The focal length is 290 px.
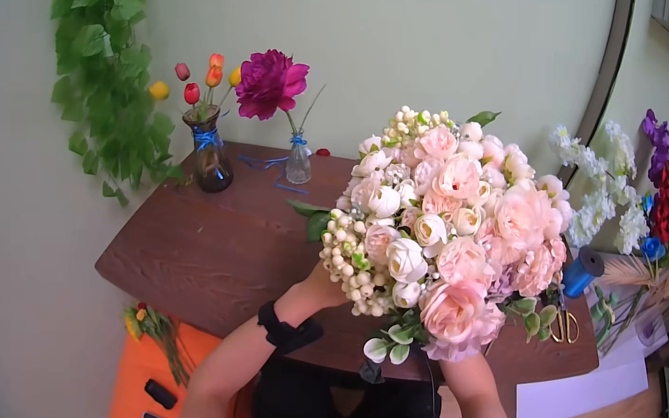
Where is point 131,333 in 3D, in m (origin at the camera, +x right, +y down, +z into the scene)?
(-0.636, 0.408, 0.683)

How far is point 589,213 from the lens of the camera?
1.792 feet

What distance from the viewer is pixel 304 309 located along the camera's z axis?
13.21 inches

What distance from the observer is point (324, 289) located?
0.350 metres

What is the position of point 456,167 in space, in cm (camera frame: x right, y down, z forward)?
(9.9, -3.3, 21.8)

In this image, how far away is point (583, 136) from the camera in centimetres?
58.5

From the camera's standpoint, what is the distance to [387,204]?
0.756 ft

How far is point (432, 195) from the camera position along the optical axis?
0.739 feet

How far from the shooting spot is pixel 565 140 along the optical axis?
0.534 metres

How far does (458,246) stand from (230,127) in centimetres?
88.0

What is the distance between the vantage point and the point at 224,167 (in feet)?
2.402

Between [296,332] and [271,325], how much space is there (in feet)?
0.140

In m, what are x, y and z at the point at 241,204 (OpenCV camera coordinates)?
(-0.240, -0.008, 0.719)

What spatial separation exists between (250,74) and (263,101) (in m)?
0.071

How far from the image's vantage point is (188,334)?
75.1 cm

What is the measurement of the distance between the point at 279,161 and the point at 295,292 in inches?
21.21
